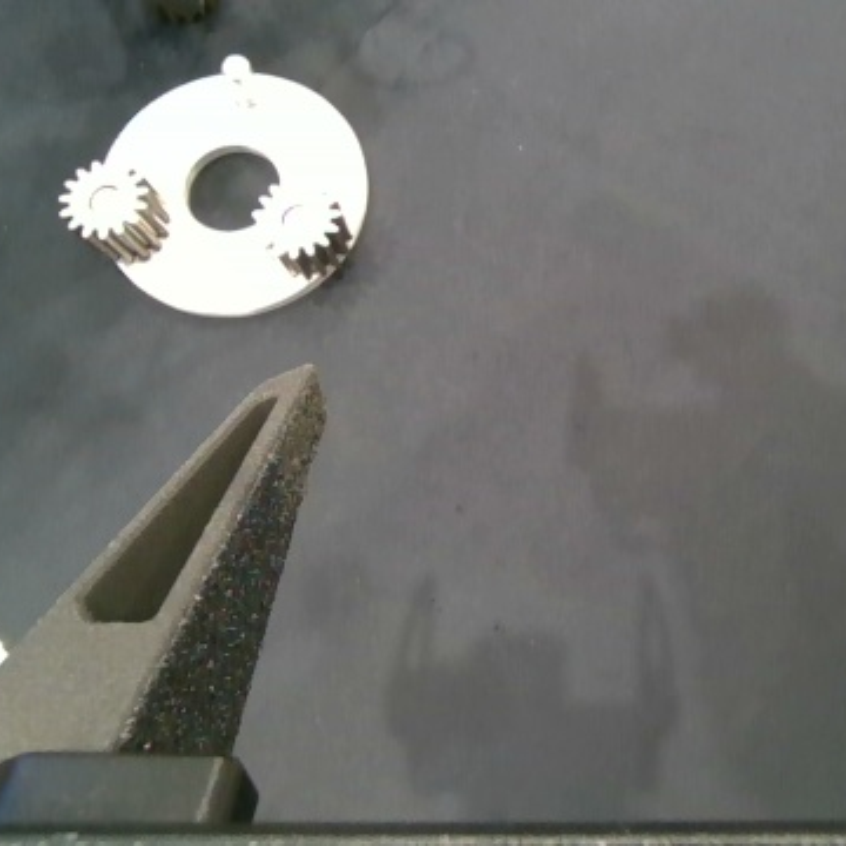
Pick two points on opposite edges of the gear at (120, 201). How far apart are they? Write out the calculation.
Actual size ≈ 3.9 cm
Edges: (93, 243), (138, 176)
Apparent size = sqrt((138 - 93)^2 + (243 - 176)^2) = 81 px
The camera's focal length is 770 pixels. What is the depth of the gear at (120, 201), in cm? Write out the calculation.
Distance from the camera = focal length * actual size / apparent size = 770 * 3.9 / 81 = 37.1 cm
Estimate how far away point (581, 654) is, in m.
0.354
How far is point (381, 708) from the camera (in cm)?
34.6
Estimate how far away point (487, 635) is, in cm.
35.5
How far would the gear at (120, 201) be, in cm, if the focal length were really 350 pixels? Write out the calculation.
Distance from the camera = focal length * actual size / apparent size = 350 * 3.9 / 81 = 16.9 cm
